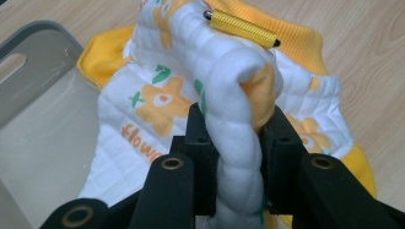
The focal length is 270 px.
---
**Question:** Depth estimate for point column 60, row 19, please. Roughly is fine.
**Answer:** The camera is 15 in from point column 60, row 19.

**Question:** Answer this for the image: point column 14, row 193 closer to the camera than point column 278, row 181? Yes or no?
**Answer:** No

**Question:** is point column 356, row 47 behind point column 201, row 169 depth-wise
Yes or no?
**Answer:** Yes

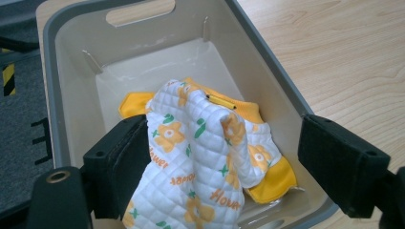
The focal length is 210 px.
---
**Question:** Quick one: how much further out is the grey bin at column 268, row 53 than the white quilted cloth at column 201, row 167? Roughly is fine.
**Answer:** Looks like 2 in.

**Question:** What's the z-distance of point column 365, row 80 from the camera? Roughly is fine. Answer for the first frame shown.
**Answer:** I'd estimate 13 in.

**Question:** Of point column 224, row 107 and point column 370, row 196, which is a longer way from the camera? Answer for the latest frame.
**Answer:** The more distant is point column 224, row 107.

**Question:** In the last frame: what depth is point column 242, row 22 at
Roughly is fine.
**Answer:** It's about 9 in away.

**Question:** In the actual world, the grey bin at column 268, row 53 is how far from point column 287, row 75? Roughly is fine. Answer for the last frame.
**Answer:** About 1 in.

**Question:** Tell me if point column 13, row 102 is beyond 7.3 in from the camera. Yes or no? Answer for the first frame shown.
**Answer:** Yes

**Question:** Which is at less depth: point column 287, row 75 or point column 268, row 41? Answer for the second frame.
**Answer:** That would be point column 287, row 75.

